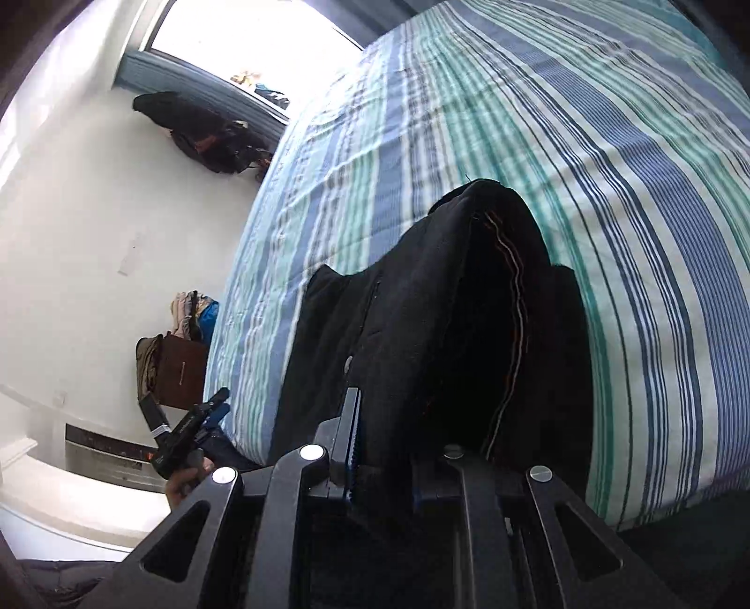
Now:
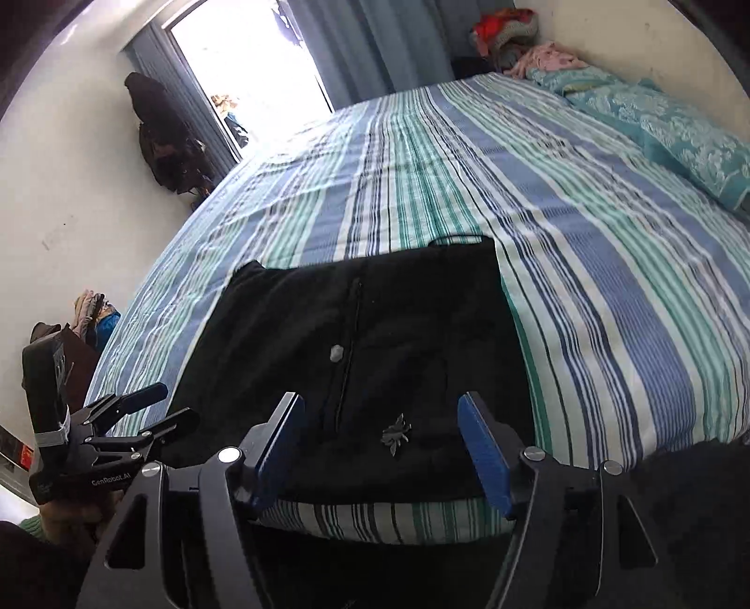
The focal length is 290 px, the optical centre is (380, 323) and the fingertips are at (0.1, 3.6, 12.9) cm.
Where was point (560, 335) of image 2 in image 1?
[642, 342]
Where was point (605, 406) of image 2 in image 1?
[673, 436]
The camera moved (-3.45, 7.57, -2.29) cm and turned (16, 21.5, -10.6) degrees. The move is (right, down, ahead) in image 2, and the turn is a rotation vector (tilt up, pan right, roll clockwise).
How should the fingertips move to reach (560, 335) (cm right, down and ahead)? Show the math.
In image 1: (642, 342)
Lens distortion: too large to triangulate
Depth by eye ≈ 20.0 cm
Right of the camera ≈ 14.5 cm
Down from the camera ≈ 1.0 cm
From the fingertips = (right, down, depth) − fingertips = (14.5, 1.0, 20.0) − (0.1, 3.6, 12.9) = (14.4, -2.6, 7.1) cm
Between the fingers? no
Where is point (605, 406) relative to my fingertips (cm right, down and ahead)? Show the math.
In image 1: (673, 436)
Lens distortion: too large to triangulate
Depth by eye ≈ 15.2 cm
Right of the camera ≈ 15.9 cm
Down from the camera ≈ 5.9 cm
From the fingertips = (right, down, depth) − fingertips = (15.9, 5.9, 15.2) − (0.1, 3.6, 12.9) = (15.8, 2.3, 2.3) cm
Between the fingers? no
